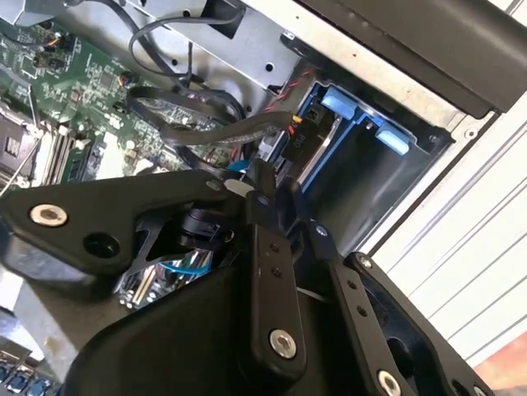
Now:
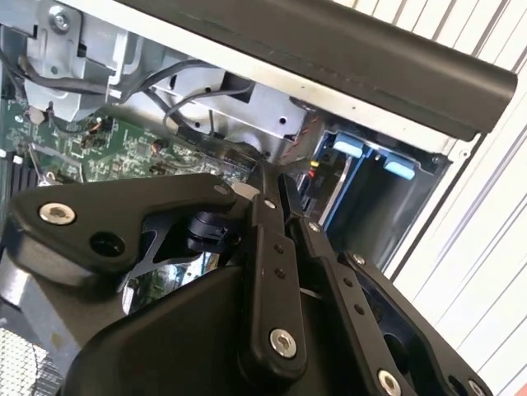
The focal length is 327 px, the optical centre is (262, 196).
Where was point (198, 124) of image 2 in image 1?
[175, 62]
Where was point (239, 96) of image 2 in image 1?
[222, 27]
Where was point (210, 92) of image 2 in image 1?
[188, 18]
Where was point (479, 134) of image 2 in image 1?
[493, 113]
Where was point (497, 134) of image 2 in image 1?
[494, 126]
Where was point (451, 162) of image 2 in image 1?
[453, 141]
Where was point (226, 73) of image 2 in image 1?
out of view
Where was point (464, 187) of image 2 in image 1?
[448, 178]
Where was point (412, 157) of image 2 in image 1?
[410, 130]
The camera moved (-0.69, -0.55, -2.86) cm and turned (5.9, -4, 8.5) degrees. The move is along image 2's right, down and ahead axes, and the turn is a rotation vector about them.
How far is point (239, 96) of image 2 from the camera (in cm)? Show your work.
Match in image 1: (222, 27)
Lens distortion: small
Without the rotation = (222, 27) rotated by (-5.9, 4, -8.5) degrees = (225, 74)
Disparity in y = 74 - 96 = -22 px
Pixels from centre = 74 - 196 = -122 px
Depth = (focal length * move down - pixels from centre * move ahead) / disparity = (327 * (-0.55) - (-122) * (-2.86)) / (-22) = (-179.85 - 348.92) / (-22) = -528.77 / (-22) = 24.0 cm
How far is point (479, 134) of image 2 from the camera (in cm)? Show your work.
Match in image 1: (493, 113)
Lens distortion: small
Without the rotation = (493, 113) rotated by (-5.9, 4, -8.5) degrees = (509, 109)
Disparity in x = 509 - 479 = 30 px
Pixels from centre = 509 - 262 = 247 px
Depth = (focal length * move right - pixels from centre * move ahead) / disparity = (327 * (-0.69) - 247 * (-2.86)) / 30 = (-225.63 - (-706.42)) / 30 = 480.79 / 30 = 16.0 cm
